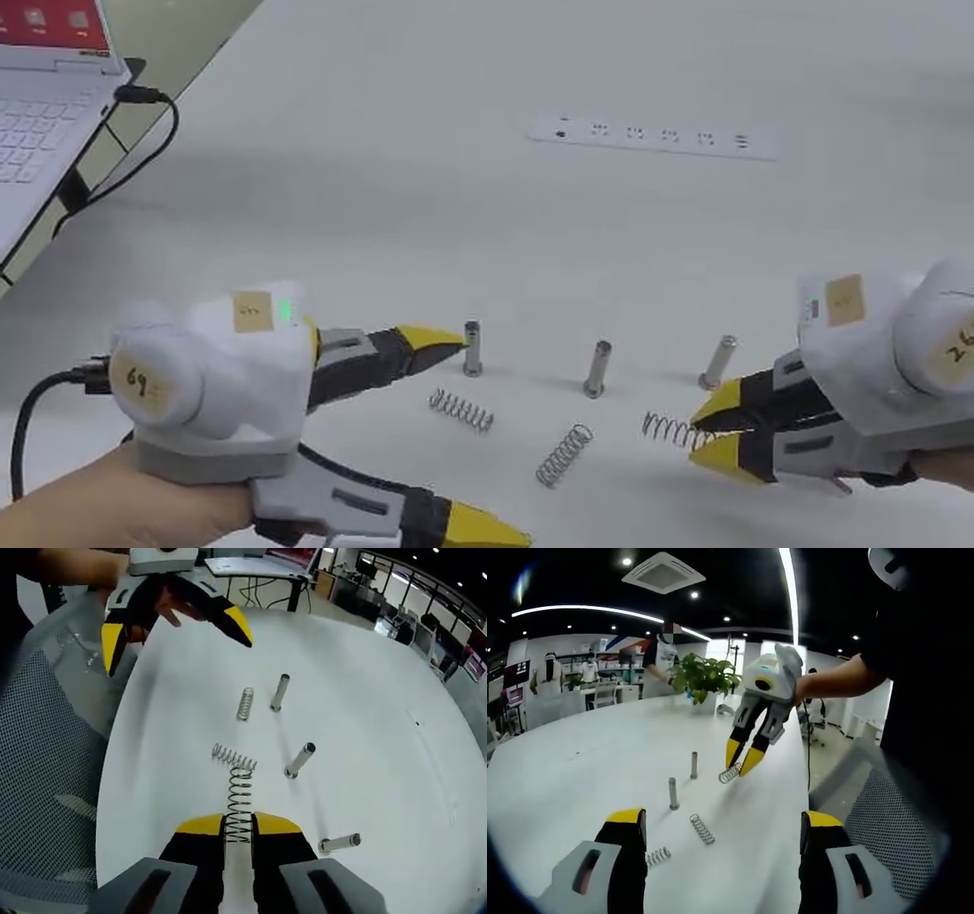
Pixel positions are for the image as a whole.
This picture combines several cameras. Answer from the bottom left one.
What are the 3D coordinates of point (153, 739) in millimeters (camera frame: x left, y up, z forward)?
(111, -11, 226)

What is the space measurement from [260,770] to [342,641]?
1.612 ft

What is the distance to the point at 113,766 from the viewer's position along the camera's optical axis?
0.20 meters

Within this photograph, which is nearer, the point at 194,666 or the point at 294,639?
the point at 194,666

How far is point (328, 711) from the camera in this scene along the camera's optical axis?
0.29 metres

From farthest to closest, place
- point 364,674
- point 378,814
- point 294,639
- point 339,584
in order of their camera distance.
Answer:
1. point 339,584
2. point 294,639
3. point 364,674
4. point 378,814

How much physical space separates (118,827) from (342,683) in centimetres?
42.6

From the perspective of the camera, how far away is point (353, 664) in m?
0.41

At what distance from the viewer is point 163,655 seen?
13.20 inches

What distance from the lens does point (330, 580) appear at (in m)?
3.15

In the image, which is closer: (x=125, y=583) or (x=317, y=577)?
(x=125, y=583)

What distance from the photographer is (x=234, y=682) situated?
1.001ft

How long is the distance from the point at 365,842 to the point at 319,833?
0.230ft

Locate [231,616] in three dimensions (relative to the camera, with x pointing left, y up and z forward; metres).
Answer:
(0.010, 0.117, 0.175)

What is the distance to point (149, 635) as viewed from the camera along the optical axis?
38.5 centimetres

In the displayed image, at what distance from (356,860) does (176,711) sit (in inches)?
11.77

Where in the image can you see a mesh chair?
(41, 752)

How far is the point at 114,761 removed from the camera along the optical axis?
19.9 centimetres
